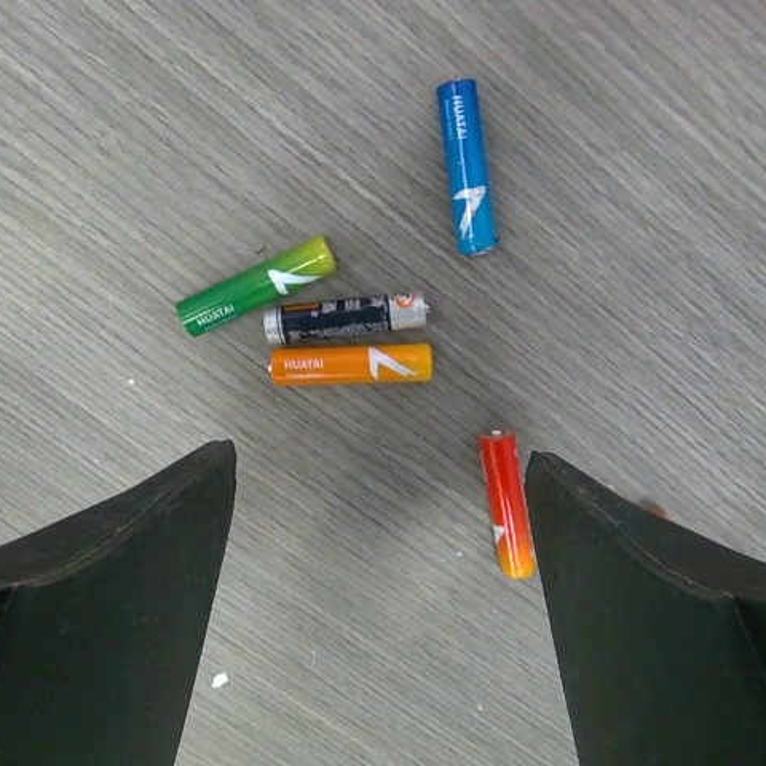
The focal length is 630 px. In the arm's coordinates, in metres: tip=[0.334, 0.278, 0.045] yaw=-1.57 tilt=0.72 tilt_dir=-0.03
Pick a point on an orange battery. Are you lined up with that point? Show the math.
Orange battery: pixel (500, 450)
Spot straight below the gripper: (377, 429)
Gap right in the image ≈ 0.034 m
Gap up in the image ≈ -0.004 m
Image right, in the arm's axes = (cos(yaw), sin(yaw)) = (cos(-1.57), sin(-1.57)) = (0.001, -1.000)
Image up, in the arm's axes = (-sin(yaw), cos(yaw)) = (1.000, 0.001)
Move = gap right * image right + gap up * image up = 0.034 * (0.001, -1.000) + (-0.004) * (1.000, 0.001) = (-0.004, -0.034) m
Goal = tip + move = (0.334, 0.278) + (-0.004, -0.034) = (0.330, 0.244) m
Length of the move = sqrt((-0.004)^2 + (-0.034)^2) = 0.034 m
Lined up (within 0.02 m)? 0.034 >= 0.02, so no
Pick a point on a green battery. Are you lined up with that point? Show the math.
Green battery: pixel (283, 275)
Spot straight below the gripper: (377, 429)
Gap right in the image ≈ -0.024 m
Gap up in the image ≈ 0.043 m
Image right, in the arm's axes = (cos(yaw), sin(yaw)) = (cos(-1.57), sin(-1.57)) = (0.001, -1.000)
Image up, in the arm's axes = (-sin(yaw), cos(yaw)) = (1.000, 0.001)
Move = gap right * image right + gap up * image up = -0.024 * (0.001, -1.000) + 0.043 * (1.000, 0.001) = (0.043, 0.024) m
Goal = tip + move = (0.334, 0.278) + (0.043, 0.024) = (0.377, 0.302) m
Length of the move = sqrt(0.043^2 + 0.024^2) = 0.049 m
Lined up (within 0.02 m)? 0.049 >= 0.02, so no
